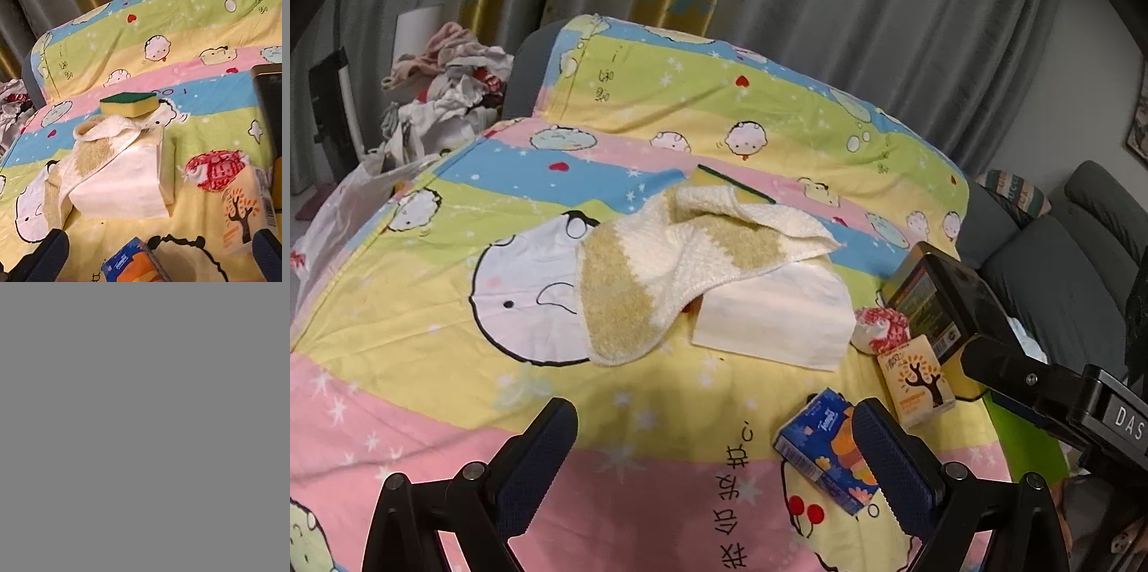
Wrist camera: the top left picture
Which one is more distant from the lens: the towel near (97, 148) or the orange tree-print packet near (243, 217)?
The towel
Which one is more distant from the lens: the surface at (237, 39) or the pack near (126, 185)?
The surface at (237, 39)
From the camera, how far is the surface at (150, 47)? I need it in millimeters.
539 millimeters
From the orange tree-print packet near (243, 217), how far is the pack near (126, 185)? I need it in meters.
0.121 meters
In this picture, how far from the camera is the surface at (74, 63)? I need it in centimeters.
59.3 centimeters
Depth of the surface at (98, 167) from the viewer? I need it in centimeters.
25.6 centimeters
